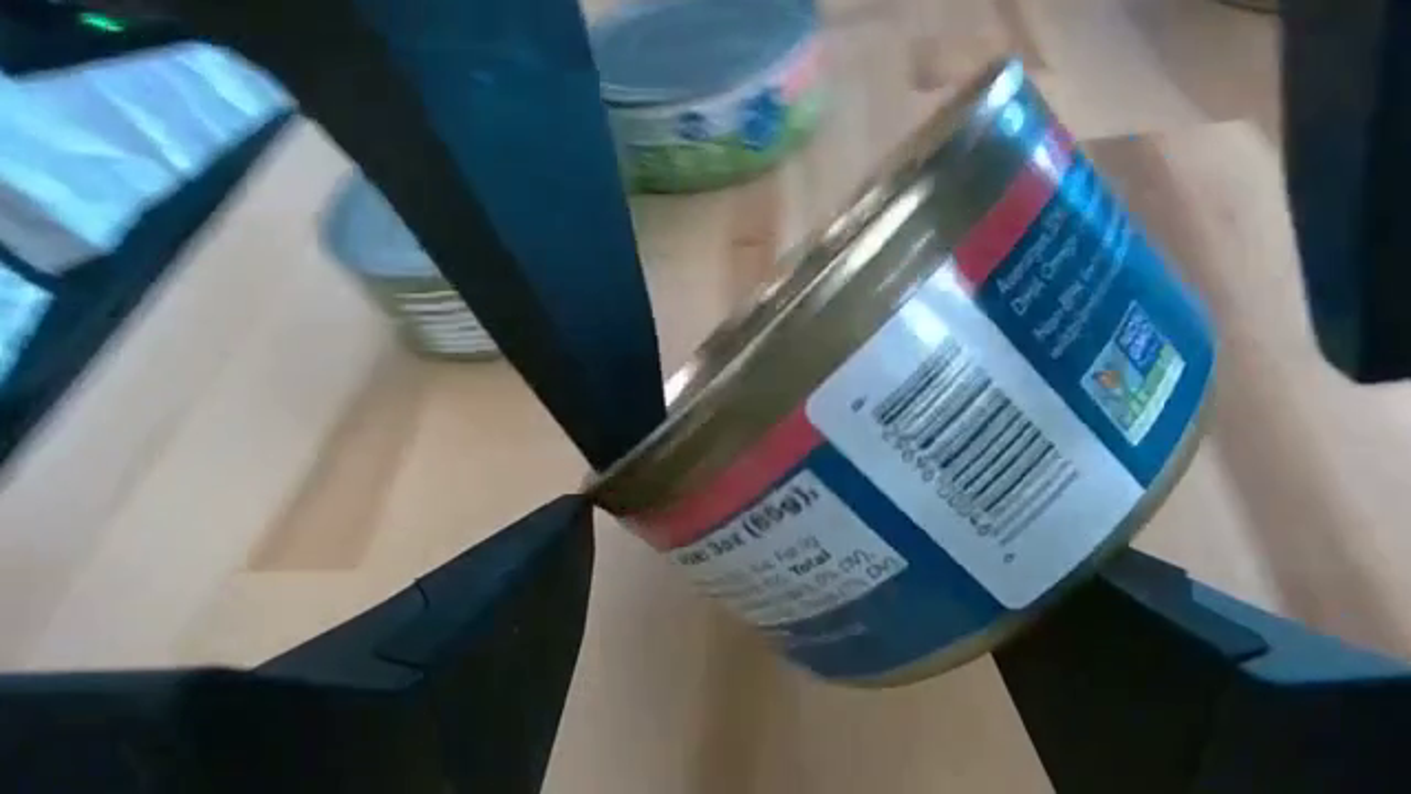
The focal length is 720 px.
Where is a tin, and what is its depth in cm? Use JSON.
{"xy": [922, 440], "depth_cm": 6.7}
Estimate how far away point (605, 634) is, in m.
0.142
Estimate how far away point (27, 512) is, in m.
0.199
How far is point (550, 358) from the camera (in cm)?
7.9
